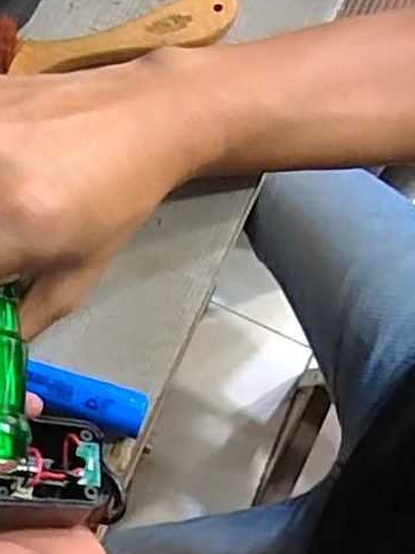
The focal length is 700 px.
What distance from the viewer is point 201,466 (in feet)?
3.90

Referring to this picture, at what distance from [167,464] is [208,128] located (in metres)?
0.97

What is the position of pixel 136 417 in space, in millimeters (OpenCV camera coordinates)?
(-31, 58, 306)

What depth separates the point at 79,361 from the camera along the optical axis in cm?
32.3

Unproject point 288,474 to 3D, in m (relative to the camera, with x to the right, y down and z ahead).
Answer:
(0.109, 0.275, 1.073)

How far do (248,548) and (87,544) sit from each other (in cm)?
38.8

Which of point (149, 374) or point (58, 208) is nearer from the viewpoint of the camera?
point (58, 208)

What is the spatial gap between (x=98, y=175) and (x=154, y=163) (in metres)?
0.03

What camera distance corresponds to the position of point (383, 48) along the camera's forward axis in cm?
33.9

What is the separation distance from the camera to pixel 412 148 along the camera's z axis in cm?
35.2

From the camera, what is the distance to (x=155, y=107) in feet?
0.87

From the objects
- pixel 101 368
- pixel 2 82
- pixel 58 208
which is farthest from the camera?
pixel 101 368

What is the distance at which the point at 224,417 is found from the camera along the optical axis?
1204 millimetres

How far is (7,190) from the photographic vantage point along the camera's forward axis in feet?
0.68

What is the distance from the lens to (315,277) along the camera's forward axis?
71.7 centimetres

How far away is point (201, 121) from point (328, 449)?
1008 mm

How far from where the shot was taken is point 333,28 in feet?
1.10

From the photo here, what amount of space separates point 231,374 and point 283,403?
0.09 metres

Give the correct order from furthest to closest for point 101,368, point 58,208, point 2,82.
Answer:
point 101,368 > point 2,82 > point 58,208

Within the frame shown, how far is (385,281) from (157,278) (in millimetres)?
394

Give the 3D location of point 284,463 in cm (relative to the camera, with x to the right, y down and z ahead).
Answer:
(10.3, 26.1, 107.3)

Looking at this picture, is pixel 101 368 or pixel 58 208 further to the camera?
pixel 101 368
